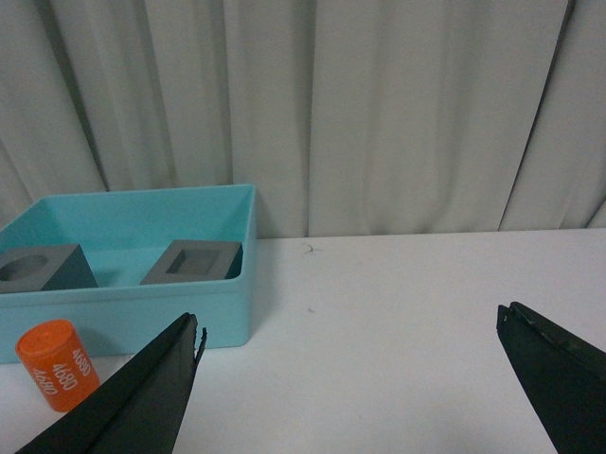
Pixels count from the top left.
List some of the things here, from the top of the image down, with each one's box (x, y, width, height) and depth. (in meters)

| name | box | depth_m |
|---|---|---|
| gray curtain | [0, 0, 606, 237] | 0.511 |
| gray block | [141, 240, 101, 45] | 0.453 |
| gray block | [0, 244, 98, 50] | 0.431 |
| orange cylinder | [15, 319, 84, 93] | 0.330 |

